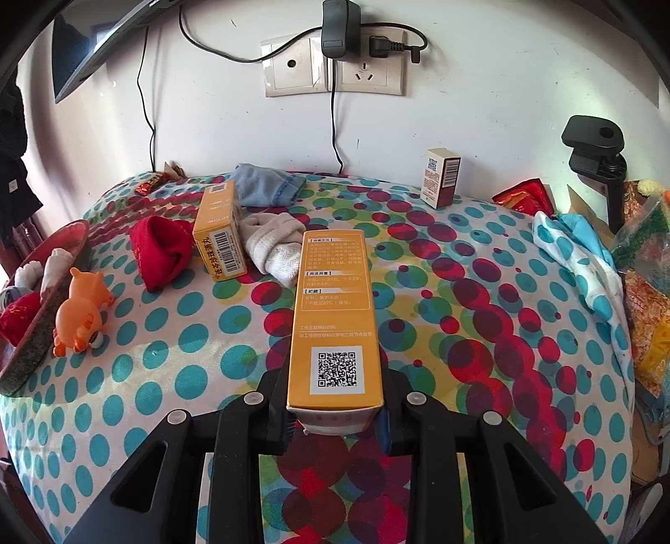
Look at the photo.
Which is the far one, the spot at column 421, row 160 or the spot at column 398, row 407? The spot at column 421, row 160.
Could you estimate how far the spot at column 351, row 199 is from the camera? 276 millimetres.
What's the distance to the spot at column 151, row 378 from the camera position? 134 millimetres.
Can you tell me which is farther away, the spot at column 475, row 106 or the spot at column 190, row 330? The spot at column 475, row 106.
How far is the spot at column 398, row 407 from the spot at column 351, row 199? 241 millimetres.
Tell me the distance from the viewpoint to the spot at column 352, row 443. 111 millimetres.
Now find how far the spot at column 151, row 378 is from the spot at column 421, row 160. 348 millimetres.
